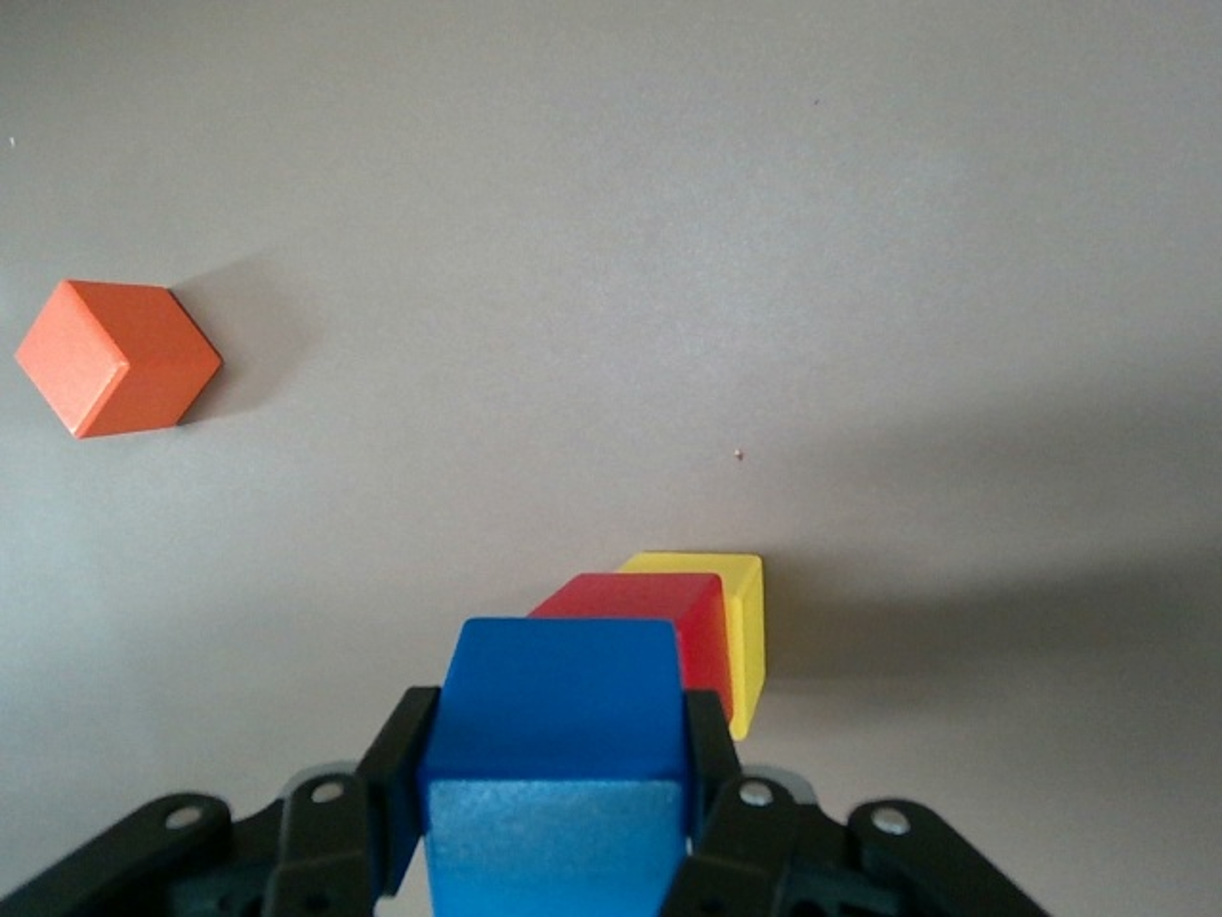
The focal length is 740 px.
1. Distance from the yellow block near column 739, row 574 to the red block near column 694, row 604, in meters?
~0.061 m.
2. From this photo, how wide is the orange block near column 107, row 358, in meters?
~0.070 m.
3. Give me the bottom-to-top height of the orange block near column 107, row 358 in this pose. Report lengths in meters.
~0.048 m.
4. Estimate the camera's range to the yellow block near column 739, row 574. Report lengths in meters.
~0.255 m.
